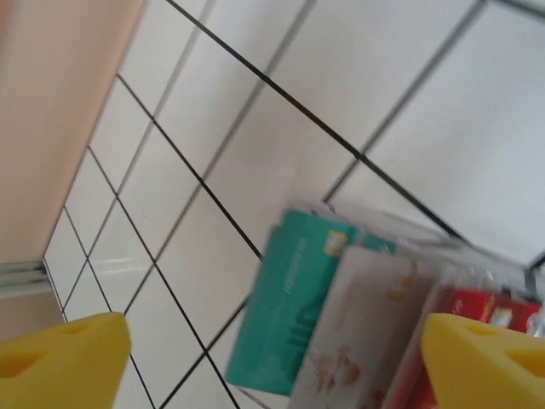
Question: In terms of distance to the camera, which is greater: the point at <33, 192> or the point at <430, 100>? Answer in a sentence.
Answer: The farther one is the point at <33, 192>.

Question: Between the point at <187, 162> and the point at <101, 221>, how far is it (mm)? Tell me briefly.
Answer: Around 163 millimeters, point to point.

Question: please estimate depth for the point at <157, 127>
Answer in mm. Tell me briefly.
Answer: Estimated at 329 millimeters.

